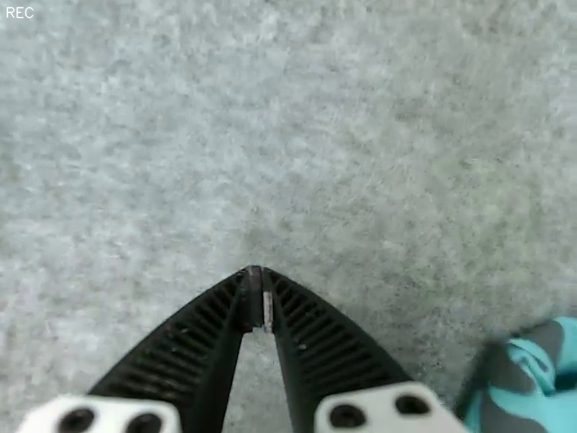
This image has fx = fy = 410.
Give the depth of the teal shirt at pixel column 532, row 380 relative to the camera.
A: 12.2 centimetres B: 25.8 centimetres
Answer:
A
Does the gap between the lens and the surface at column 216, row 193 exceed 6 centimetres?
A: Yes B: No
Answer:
A
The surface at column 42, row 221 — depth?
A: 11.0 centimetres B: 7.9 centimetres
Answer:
A
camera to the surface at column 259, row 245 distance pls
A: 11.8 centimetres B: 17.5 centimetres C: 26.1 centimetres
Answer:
A
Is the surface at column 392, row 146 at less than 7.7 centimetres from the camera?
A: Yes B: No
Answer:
B
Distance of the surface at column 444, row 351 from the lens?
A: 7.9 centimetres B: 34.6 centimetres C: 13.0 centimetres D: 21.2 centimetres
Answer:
C
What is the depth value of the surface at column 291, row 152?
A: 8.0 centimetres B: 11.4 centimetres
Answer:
B
